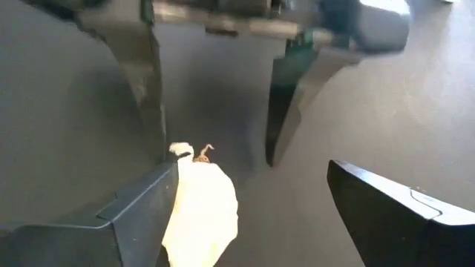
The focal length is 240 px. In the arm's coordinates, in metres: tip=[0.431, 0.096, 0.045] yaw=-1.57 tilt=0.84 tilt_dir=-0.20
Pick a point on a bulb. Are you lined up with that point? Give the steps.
Bulb: at (200, 211)
Spot straight below the gripper: (234, 197)
Offset right in the image: about -0.024 m
Offset up in the image: about -0.014 m
Image right, in the arm's axes = (cos(yaw), sin(yaw)) = (cos(-1.57), sin(-1.57)) = (0.001, -1.000)
Image up, in the arm's axes = (-sin(yaw), cos(yaw)) = (1.000, 0.001)
Move = offset right * image right + offset up * image up = -0.024 * (0.001, -1.000) + (-0.014) * (1.000, 0.001) = (-0.014, 0.024) m
Goal = tip + move = (0.431, 0.096) + (-0.014, 0.024) = (0.417, 0.120) m
Distance to move = sqrt((-0.014)^2 + 0.024^2) = 0.028 m
Lined up (within 0.02 m)? 0.028 >= 0.02, so no
